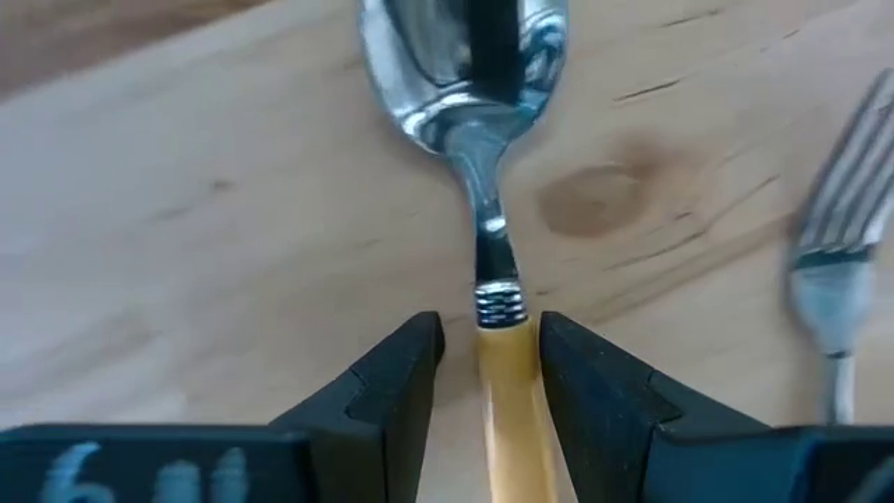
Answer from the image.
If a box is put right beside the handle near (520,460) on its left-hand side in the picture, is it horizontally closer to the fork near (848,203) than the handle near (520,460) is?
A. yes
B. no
B
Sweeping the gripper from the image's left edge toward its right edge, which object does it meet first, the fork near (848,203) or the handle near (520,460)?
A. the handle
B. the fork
A
